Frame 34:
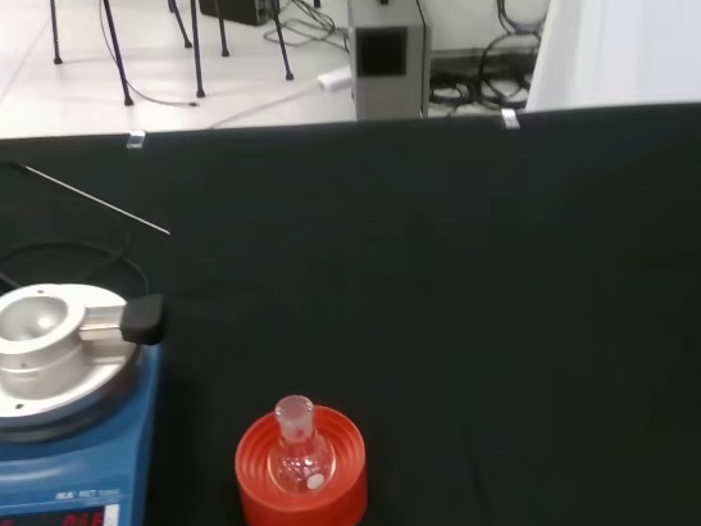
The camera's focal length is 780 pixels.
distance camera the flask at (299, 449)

55.1 cm

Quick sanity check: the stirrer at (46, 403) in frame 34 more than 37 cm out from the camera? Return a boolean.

true

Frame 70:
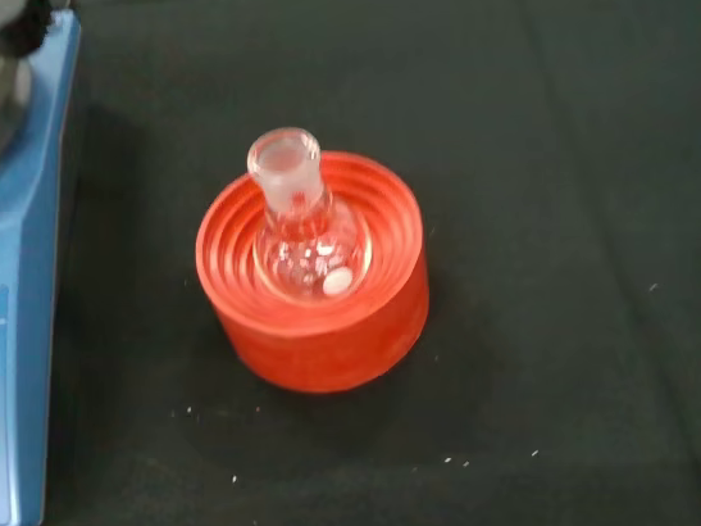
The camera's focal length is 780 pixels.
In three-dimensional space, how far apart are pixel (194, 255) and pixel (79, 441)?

10.0 cm

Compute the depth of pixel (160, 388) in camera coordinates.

34.0 cm

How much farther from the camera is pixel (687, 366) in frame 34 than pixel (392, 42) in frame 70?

23.2 cm

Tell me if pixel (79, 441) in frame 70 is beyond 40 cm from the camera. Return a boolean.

false

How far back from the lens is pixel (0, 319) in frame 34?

58.5 cm

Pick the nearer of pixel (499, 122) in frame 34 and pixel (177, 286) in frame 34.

pixel (177, 286) in frame 34

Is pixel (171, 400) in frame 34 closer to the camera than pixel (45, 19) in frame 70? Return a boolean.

false

